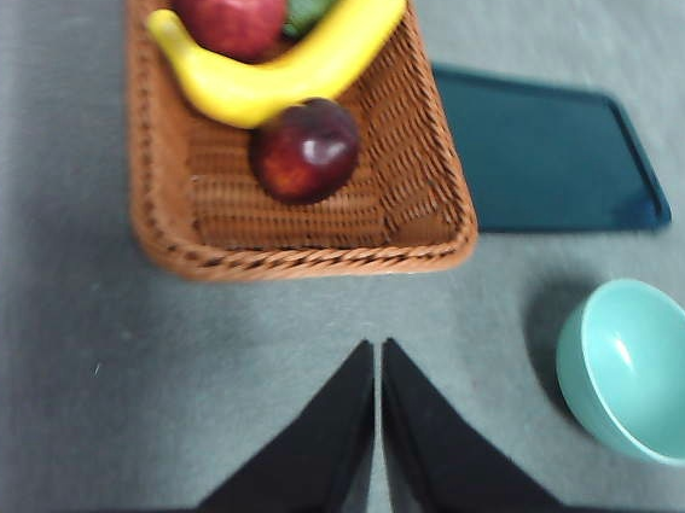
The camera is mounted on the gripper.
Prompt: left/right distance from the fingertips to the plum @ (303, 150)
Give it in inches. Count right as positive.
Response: -1.7

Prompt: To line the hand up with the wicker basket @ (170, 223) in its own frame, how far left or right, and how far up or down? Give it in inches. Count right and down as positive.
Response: (-4.0, 0.9)

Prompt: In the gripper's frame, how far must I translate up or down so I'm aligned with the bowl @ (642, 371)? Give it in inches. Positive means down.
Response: 7.1

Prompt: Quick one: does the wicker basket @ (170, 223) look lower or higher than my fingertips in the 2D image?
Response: higher

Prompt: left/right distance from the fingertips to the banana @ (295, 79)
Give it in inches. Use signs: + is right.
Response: -2.1

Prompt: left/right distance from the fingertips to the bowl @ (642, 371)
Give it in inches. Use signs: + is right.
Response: 7.8

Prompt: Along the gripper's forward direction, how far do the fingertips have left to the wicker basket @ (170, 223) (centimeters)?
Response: 14.6

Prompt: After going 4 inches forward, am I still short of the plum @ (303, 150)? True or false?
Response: true

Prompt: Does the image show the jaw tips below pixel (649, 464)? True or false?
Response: false

